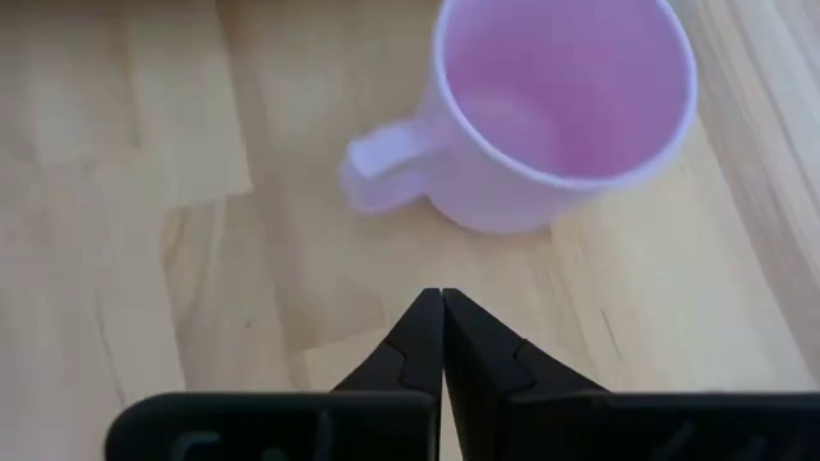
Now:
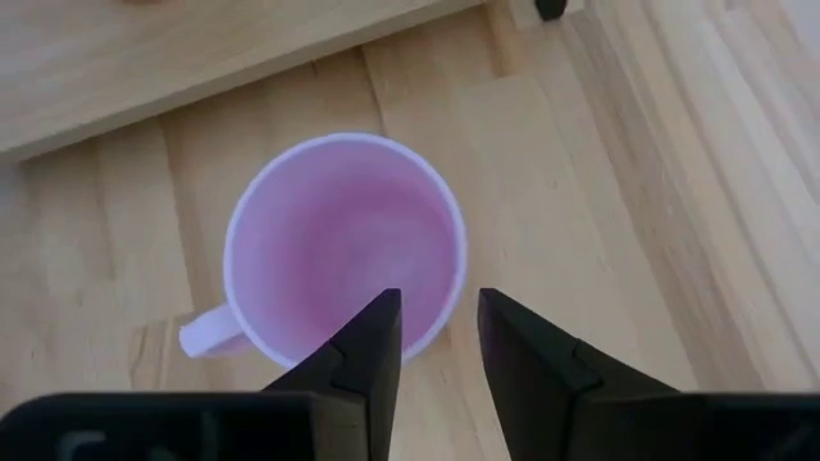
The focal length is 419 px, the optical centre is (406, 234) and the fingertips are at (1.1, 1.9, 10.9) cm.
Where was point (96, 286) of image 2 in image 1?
[116, 156]
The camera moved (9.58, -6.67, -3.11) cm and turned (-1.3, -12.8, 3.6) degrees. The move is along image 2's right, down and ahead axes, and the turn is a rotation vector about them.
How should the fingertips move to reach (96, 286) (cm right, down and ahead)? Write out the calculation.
Same point in image 1: (116, 156)
Lens distortion: small
Without the rotation = (116, 156) rotated by (1.3, 12.8, -3.6) degrees = (233, 169)
Parallax in x = 233 - 96 = 137 px
Pixels from centre = 233 - 406 = -173 px
Depth = (focal length · move right - pixels from centre · move ahead) / parallax = (419 · 9.58 - (-173) · (-3.11)) / 137 = (4014.02 - 538.03) / 137 = 3475.99 / 137 = 25.4 cm
Right of the camera ≈ -19.1 cm
Down from the camera ≈ 3.2 cm
Offset = (right, down, depth) - fingertips = (-19.1, 3.2, 25.4) - (1.1, 1.9, 10.9) = (-20.2, 1.3, 14.5) cm
Between the fingers? no
